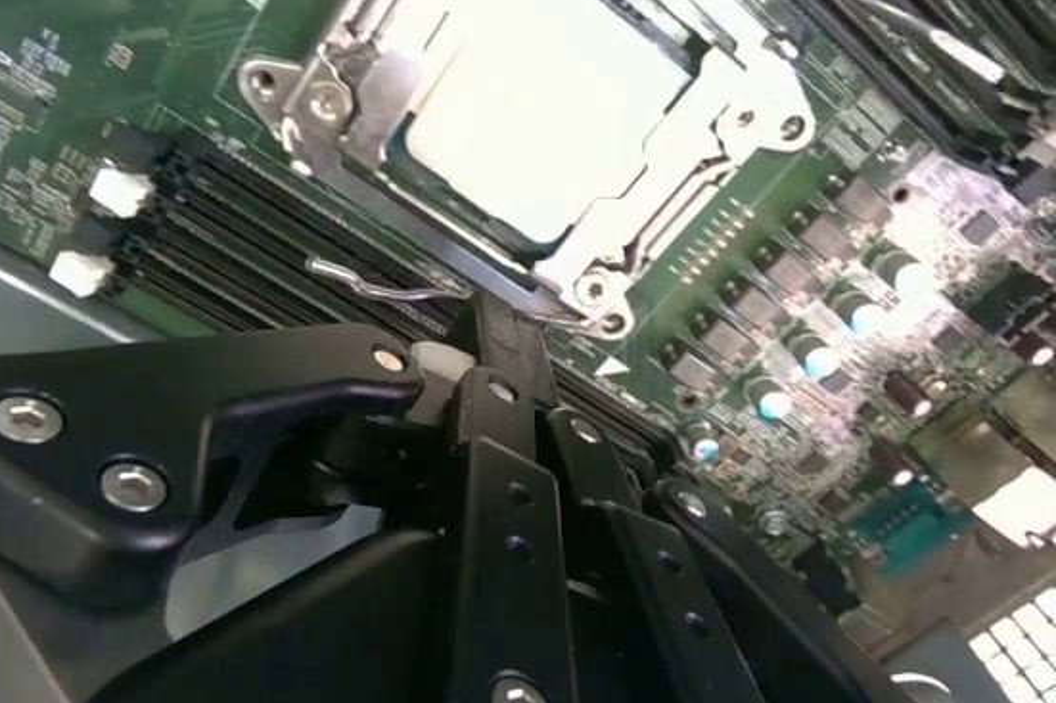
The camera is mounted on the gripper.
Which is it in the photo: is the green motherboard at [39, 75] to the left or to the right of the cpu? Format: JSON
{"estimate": "left"}
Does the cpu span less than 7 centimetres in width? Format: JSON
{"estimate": true}
